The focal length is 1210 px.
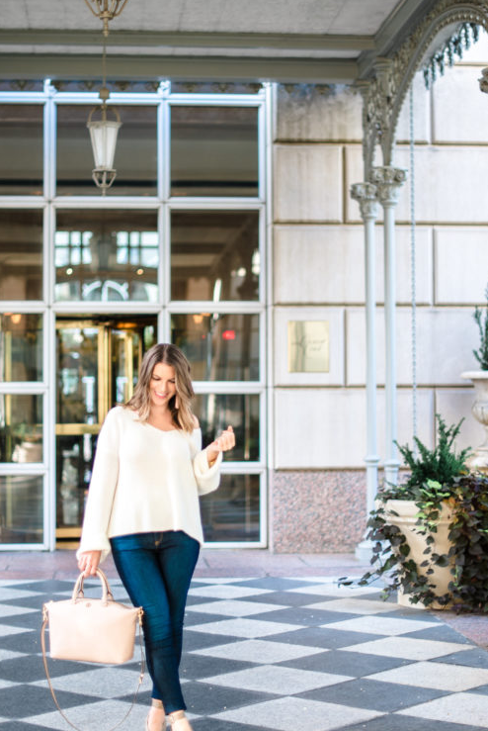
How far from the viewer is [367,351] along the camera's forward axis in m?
11.4

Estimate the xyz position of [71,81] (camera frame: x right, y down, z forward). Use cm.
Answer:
(-173, -284, 1211)

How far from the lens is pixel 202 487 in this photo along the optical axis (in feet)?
16.8

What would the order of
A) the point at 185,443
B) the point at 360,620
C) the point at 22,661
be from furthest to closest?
1. the point at 360,620
2. the point at 22,661
3. the point at 185,443

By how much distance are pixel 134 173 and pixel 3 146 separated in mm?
1349

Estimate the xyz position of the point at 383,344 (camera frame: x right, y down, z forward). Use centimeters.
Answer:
(138, -20, 1191)

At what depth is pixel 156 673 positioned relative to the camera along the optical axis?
16.1 feet

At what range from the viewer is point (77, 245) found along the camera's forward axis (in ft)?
39.9

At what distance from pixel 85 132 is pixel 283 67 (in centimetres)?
219

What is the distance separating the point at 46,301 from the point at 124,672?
600 cm

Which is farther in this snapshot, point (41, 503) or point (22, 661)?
point (41, 503)

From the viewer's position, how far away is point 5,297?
12.1 m

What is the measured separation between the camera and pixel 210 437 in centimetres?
1221

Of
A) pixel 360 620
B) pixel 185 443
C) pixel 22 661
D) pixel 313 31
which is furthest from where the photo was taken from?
pixel 313 31

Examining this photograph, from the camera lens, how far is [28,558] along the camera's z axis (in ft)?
37.8

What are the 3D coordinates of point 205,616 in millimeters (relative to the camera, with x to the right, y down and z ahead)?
(-264, 1742, 8407)

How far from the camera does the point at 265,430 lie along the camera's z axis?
40.0ft

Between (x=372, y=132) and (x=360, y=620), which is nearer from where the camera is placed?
(x=360, y=620)

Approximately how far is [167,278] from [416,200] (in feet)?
8.54

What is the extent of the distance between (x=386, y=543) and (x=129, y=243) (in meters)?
3.92

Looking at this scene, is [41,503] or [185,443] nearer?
[185,443]

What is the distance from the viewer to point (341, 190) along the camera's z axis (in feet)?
39.5

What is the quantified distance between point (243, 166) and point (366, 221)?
5.31 feet
